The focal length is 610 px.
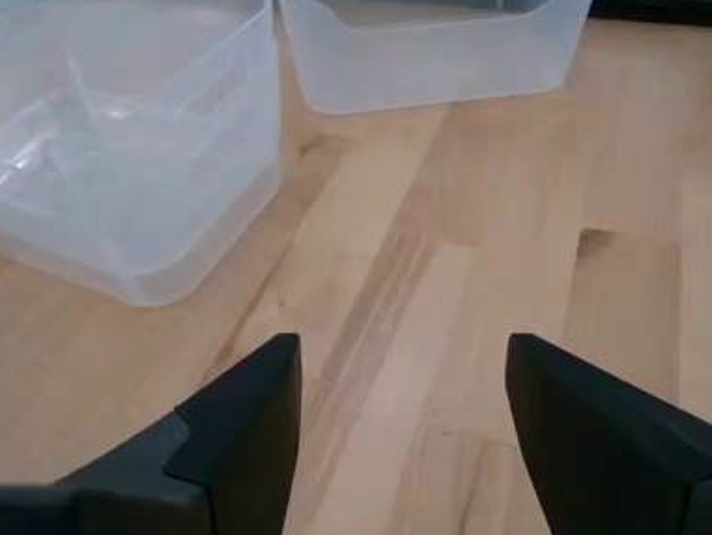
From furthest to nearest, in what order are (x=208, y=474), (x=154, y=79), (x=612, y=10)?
(x=612, y=10), (x=154, y=79), (x=208, y=474)

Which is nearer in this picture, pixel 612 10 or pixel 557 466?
pixel 557 466

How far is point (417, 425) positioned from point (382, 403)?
0.69 inches

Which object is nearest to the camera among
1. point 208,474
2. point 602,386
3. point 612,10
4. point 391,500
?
point 208,474

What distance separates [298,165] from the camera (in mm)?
366

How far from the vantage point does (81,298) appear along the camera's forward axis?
0.300 metres

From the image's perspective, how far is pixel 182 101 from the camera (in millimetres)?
256

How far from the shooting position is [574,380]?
0.085 metres

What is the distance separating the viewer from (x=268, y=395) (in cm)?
8.2

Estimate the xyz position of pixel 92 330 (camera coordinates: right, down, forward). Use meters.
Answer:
(-0.125, 0.030, 0.285)

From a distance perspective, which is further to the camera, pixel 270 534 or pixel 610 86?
pixel 610 86

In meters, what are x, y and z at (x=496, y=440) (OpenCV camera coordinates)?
(0.054, 0.067, 0.235)

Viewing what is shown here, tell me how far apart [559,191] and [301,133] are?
0.537ft

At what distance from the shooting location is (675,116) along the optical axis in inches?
14.81

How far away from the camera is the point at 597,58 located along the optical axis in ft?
1.420

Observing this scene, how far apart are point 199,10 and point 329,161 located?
0.111m

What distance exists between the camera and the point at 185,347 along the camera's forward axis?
0.275 meters

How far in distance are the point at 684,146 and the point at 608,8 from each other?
0.571ft

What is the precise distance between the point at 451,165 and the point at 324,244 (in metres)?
0.095

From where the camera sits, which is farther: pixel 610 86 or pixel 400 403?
pixel 610 86

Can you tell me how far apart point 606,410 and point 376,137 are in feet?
1.058

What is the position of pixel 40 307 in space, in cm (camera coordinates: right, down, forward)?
(-15.8, 2.0, 29.7)

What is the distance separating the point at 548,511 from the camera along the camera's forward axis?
0.090 meters
